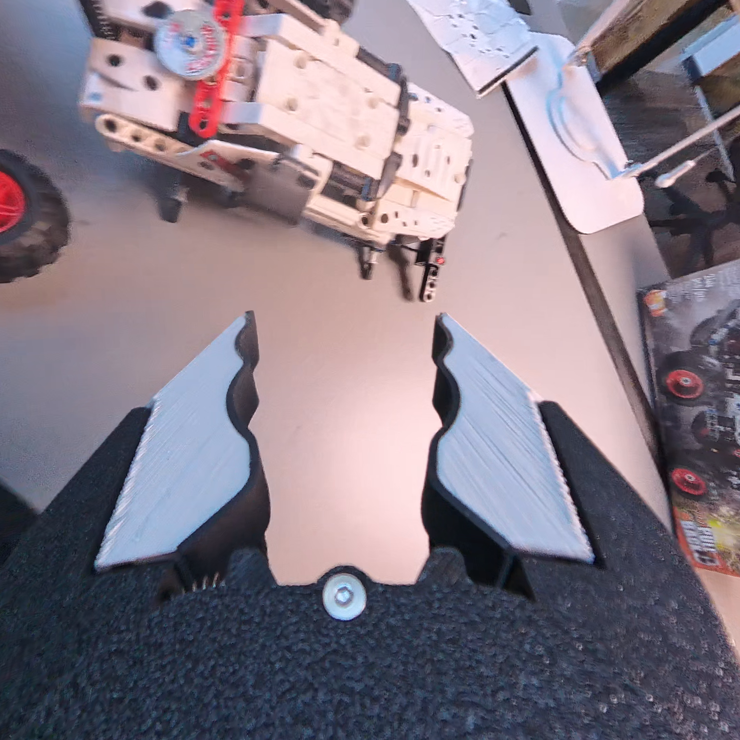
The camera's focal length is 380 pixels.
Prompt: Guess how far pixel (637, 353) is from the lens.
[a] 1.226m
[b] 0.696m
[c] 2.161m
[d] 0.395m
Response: [d] 0.395m

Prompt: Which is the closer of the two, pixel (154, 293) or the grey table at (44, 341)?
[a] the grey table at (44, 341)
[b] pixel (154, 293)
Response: [a] the grey table at (44, 341)

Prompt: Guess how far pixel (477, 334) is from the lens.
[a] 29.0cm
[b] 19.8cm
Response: [a] 29.0cm

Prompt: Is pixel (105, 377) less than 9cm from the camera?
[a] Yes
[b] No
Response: [b] No

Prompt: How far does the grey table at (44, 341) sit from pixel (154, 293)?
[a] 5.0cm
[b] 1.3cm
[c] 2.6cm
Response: [a] 5.0cm

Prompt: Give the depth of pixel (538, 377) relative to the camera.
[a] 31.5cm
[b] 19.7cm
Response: [a] 31.5cm

